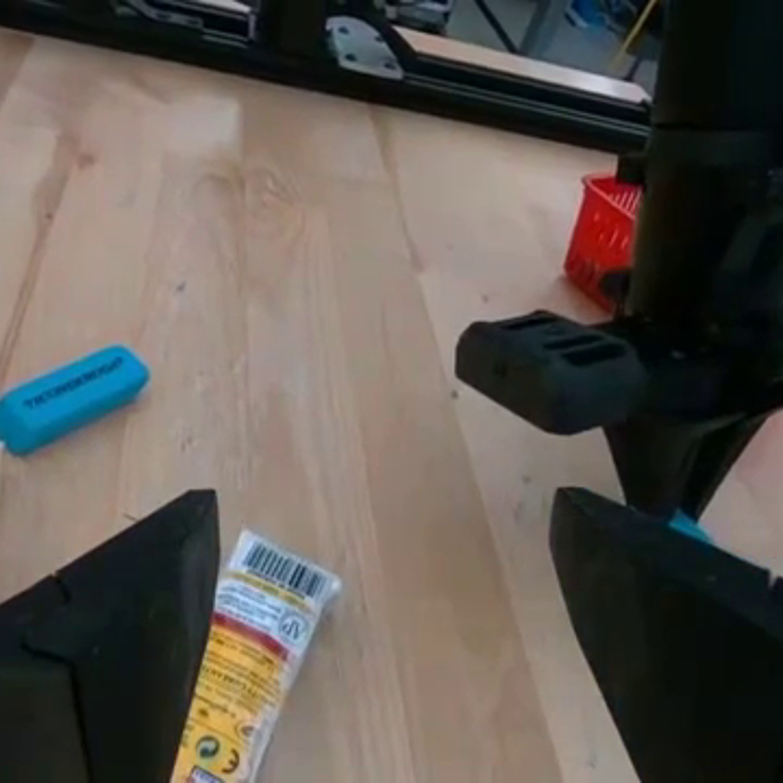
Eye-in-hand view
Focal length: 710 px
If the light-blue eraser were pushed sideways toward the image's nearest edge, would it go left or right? left
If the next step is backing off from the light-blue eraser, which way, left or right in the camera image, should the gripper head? right
